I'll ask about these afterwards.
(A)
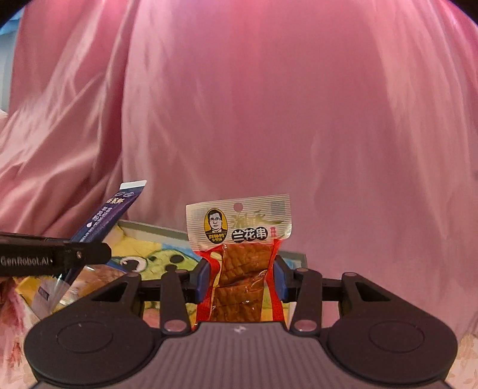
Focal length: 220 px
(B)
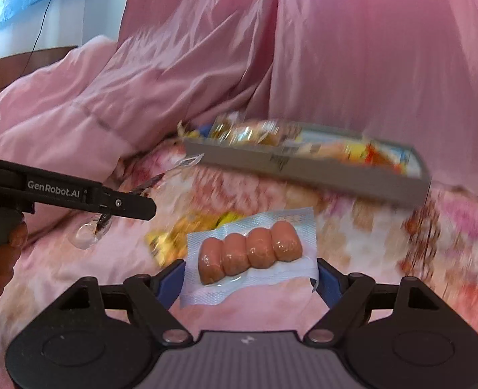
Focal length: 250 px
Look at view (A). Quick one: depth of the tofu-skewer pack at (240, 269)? It's roughly 5.3 in from the lens.
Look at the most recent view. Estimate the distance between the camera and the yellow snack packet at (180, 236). That's 11.9 in.
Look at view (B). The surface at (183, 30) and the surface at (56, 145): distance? approx 20.5 in
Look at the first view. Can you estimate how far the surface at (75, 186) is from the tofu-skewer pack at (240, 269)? About 14.4 in, straight-line.
